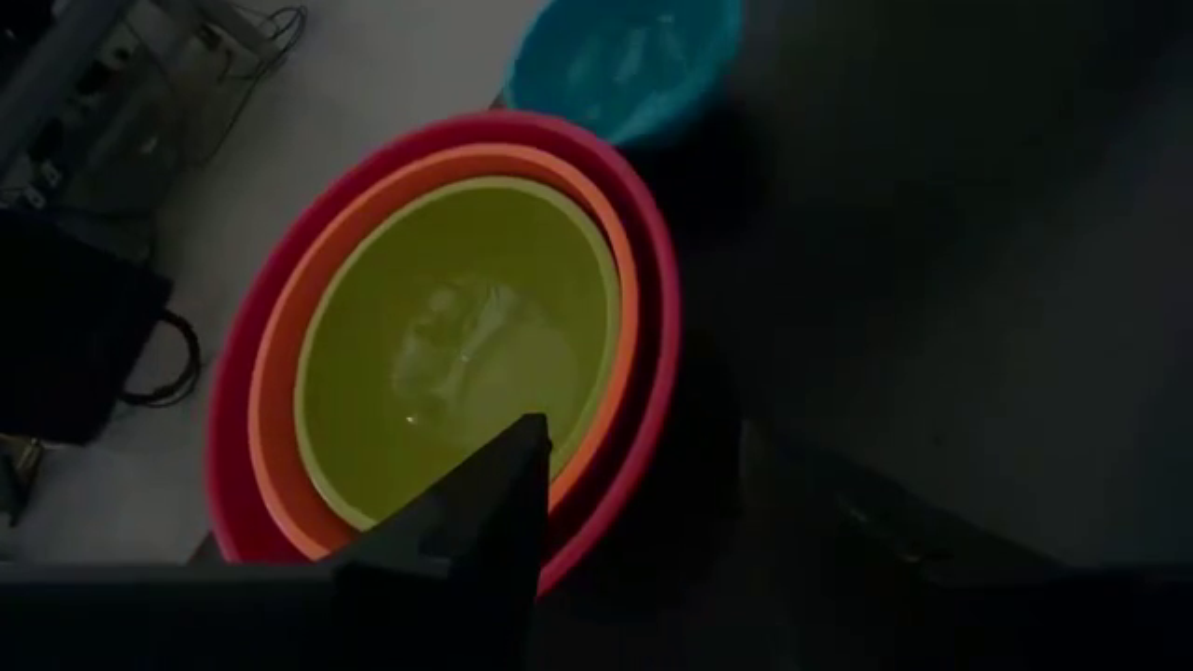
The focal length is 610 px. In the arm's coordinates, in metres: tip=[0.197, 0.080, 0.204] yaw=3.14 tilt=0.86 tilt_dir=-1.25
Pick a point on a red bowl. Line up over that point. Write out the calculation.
Red bowl: at (250, 539)
Where the gripper would land: (778, 560)
Gap right in the picture ≈ -0.222 m
Gap up in the picture ≈ 0.008 m
Picture right, in the arm's axes = (cos(yaw), sin(yaw)) = (cos(3.14), sin(3.14)) = (-1.000, 0.002)
Picture up, in the arm's axes = (-sin(yaw), cos(yaw)) = (-0.002, -1.000)
Move = gap right × picture right + gap up × picture up = -0.222 × (-1.000, 0.002) + 0.008 × (-0.002, -1.000) = (0.222, -0.008) m
Target = tip + move = (0.197, 0.080) + (0.222, -0.008) = (0.419, 0.072) m
Length of the move = √(0.222² + (-0.008)²) = 0.222 m
Lined up to begin with (within 0.02 m)? 0.222 ≥ 0.02, so no
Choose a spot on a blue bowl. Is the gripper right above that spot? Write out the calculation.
Blue bowl: at (623, 62)
Where the gripper would land: (778, 560)
Gap right in the picture ≈ -0.063 m
Gap up in the picture ≈ 0.334 m
Picture right, in the arm's axes = (cos(yaw), sin(yaw)) = (cos(3.14), sin(3.14)) = (-1.000, 0.002)
Picture up, in the arm's axes = (-sin(yaw), cos(yaw)) = (-0.002, -1.000)
Move = gap right × picture right + gap up × picture up = -0.063 × (-1.000, 0.002) + 0.334 × (-0.002, -1.000) = (0.062, -0.334) m
Target = tip + move = (0.197, 0.080) + (0.062, -0.334) = (0.259, -0.254) m
Length of the move = √(0.062² + (-0.334)²) = 0.340 m
Lined up (within 0.02 m)? 0.340 ≥ 0.02, so no
